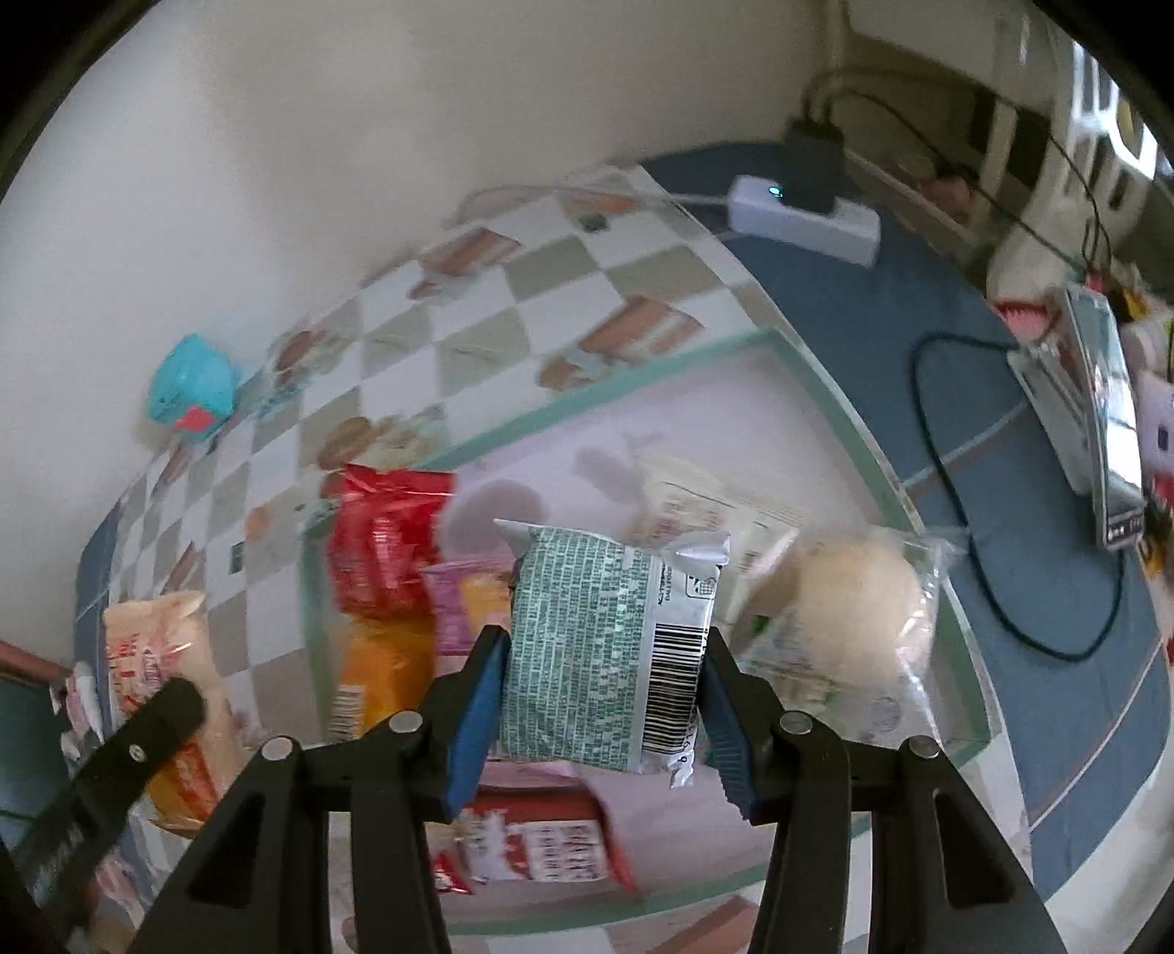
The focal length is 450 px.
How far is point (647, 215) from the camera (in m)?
0.307
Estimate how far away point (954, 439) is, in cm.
19.5
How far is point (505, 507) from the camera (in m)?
0.234
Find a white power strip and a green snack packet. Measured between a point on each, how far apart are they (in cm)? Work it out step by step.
White power strip: at (850, 233), depth: about 23.6 cm
Green snack packet: at (609, 630), depth: about 10.9 cm
Offset across the image: about 29.0 cm
Depth offset = 23.6 - 10.9 = 12.7 cm
Distance = sqrt(offset across the image^2 + depth offset^2) = sqrt(29.0^2 + 12.7^2) = 31.7 cm
